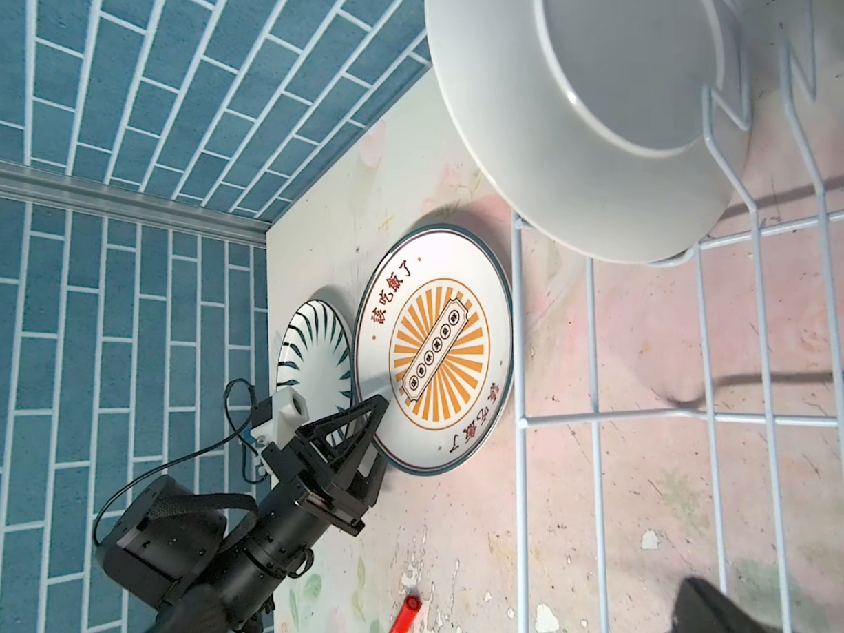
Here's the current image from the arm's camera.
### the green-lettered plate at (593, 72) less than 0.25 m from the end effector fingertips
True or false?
true

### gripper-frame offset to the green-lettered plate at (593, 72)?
0.065 m to the right; 0.094 m up; 0.154 m forward

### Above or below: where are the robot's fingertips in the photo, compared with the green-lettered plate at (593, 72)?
below

